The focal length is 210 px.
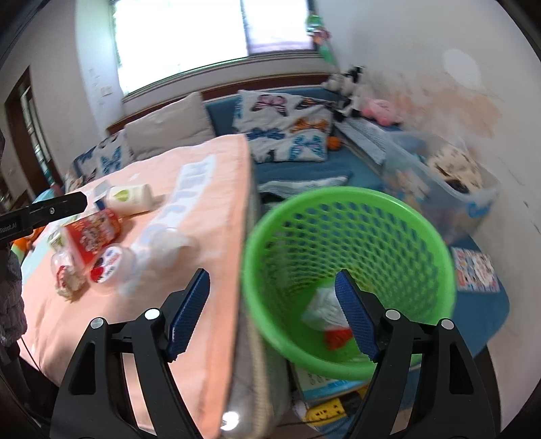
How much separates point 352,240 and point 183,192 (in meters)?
0.34

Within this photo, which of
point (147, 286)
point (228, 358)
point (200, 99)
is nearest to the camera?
point (228, 358)

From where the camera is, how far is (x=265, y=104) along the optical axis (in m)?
1.09

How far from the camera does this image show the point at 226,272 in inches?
9.30

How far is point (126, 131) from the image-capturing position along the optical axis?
1081 millimetres

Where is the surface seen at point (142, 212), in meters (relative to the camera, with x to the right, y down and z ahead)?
(-0.260, -0.010, 0.361)

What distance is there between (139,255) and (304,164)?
913 mm

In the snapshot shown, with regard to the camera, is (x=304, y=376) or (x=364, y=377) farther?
(x=304, y=376)

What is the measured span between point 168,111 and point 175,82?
853mm

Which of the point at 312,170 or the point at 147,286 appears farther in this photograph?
the point at 312,170

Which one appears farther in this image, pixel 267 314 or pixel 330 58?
pixel 330 58

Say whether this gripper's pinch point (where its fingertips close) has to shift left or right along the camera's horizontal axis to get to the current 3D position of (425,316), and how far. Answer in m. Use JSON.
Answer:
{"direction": "right", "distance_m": 0.190}

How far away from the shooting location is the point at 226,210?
323 mm

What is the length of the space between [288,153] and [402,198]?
0.64 m

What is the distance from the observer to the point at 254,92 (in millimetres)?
1094

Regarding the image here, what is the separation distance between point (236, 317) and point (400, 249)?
0.27 metres

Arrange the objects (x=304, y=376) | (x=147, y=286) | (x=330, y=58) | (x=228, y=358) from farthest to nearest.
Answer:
(x=330, y=58) > (x=304, y=376) > (x=147, y=286) > (x=228, y=358)

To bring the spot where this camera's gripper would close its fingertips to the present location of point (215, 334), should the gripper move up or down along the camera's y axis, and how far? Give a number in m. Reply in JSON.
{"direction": "down", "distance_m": 0.079}

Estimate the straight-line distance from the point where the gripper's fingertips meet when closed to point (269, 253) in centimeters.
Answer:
15.3

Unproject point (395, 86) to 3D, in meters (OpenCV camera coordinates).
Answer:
(0.658, -0.699, 0.802)

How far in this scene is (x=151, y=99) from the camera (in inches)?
62.09

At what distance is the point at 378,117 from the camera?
89.2 centimetres

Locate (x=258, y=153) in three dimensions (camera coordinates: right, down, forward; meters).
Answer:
(-0.079, -0.360, 1.119)

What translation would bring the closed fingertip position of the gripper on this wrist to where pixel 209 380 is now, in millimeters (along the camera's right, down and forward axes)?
(-59, 112, 11)

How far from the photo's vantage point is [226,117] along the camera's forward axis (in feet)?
3.88

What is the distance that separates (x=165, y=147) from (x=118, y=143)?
1.362 feet

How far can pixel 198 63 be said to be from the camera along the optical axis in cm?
152.7
